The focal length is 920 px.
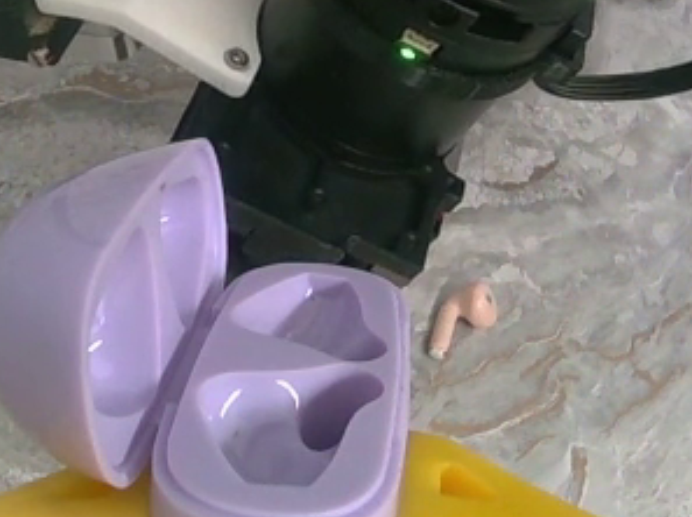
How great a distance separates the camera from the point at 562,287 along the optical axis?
34.6cm

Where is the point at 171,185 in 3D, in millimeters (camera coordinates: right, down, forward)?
(-16, -7, 84)

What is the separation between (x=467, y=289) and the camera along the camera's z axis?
0.322 metres

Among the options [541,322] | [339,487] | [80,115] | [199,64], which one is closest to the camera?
[339,487]

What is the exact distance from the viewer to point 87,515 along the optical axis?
2.79 inches

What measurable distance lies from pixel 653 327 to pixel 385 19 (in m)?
0.217

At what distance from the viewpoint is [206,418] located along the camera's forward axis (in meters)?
0.073

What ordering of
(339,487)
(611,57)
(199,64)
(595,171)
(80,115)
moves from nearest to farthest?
(339,487)
(199,64)
(80,115)
(595,171)
(611,57)

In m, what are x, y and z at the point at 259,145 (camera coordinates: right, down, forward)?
(-0.019, -0.025, 0.202)

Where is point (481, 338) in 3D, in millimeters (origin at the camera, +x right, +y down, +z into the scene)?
(45, 27, 323)

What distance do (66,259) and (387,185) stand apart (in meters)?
0.148

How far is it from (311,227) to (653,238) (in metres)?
0.218

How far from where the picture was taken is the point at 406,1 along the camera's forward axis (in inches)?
6.61

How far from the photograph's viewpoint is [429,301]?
0.324m

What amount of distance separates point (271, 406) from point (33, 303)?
22mm

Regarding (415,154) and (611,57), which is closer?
(415,154)

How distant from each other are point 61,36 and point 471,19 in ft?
0.322

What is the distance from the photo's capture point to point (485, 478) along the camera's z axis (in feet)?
0.264

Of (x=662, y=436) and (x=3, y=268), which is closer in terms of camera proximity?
(x=3, y=268)

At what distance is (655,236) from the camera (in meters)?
0.374

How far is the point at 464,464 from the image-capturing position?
0.269 feet

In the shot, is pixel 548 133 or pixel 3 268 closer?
pixel 3 268

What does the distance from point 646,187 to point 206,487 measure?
350mm
